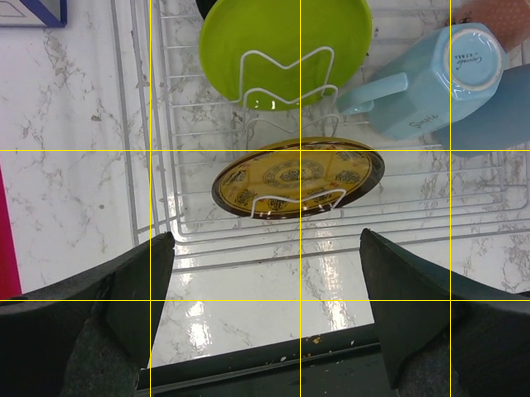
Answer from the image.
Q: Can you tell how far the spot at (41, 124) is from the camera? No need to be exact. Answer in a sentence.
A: In this image, the depth of the spot at (41, 124) is roughly 34 centimeters.
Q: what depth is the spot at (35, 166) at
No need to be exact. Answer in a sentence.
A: The distance from the camera to the spot at (35, 166) is 34 centimeters.
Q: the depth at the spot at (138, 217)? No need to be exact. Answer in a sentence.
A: Along the camera's viewing axis, the spot at (138, 217) is 35 centimeters out.
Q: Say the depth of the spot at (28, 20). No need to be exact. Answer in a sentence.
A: The camera sees the spot at (28, 20) at a depth of 31 centimeters.
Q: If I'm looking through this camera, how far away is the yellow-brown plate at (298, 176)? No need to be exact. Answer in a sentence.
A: The scene depth at the yellow-brown plate at (298, 176) is 30 centimeters.
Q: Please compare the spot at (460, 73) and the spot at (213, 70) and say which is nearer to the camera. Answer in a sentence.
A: Between the spot at (460, 73) and the spot at (213, 70), the one more in the foreground is the spot at (460, 73).
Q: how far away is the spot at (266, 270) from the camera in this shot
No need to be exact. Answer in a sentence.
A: The scene depth at the spot at (266, 270) is 37 centimeters.
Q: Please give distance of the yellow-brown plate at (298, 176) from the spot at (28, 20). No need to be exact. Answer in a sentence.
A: Measured point to point, the yellow-brown plate at (298, 176) and the spot at (28, 20) are 30 centimeters apart.
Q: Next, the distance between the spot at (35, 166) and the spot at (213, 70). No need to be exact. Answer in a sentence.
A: The distance separating the spot at (35, 166) and the spot at (213, 70) is roughly 22 centimeters.
